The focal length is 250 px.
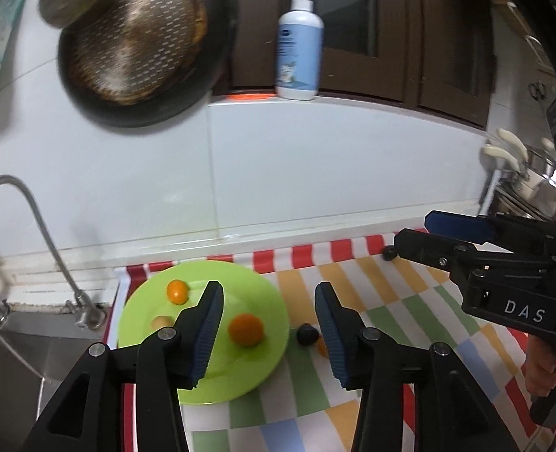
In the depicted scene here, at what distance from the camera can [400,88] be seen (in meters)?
0.38

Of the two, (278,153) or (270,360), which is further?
(278,153)

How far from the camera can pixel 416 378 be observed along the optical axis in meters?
0.06

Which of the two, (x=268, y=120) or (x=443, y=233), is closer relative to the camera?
(x=443, y=233)

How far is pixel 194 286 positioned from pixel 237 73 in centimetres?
31.8

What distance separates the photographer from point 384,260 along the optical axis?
0.41 meters

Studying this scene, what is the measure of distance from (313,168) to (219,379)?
1.003 feet

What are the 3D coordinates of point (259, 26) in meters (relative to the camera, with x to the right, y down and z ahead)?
(-0.025, -0.294, 0.274)

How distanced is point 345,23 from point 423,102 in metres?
0.23

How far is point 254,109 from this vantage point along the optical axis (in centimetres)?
28.6

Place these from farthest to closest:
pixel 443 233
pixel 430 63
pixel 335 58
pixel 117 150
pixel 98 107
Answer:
pixel 430 63, pixel 335 58, pixel 117 150, pixel 98 107, pixel 443 233

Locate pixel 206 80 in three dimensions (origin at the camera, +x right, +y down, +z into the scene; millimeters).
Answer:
(-78, -163, 233)

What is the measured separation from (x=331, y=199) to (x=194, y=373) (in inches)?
14.26

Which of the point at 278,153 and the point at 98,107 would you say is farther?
the point at 278,153

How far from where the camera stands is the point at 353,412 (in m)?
0.20

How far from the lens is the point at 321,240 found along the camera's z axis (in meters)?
0.41

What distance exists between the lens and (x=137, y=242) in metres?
0.34

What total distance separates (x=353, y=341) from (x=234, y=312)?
0.25 meters

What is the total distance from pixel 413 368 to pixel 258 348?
0.22 metres

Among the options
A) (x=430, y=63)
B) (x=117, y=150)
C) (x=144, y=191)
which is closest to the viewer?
(x=117, y=150)

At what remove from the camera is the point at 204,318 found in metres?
0.09

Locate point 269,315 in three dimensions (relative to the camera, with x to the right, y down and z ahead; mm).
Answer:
(-10, 111, 292)

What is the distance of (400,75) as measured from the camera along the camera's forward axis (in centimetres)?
36.7
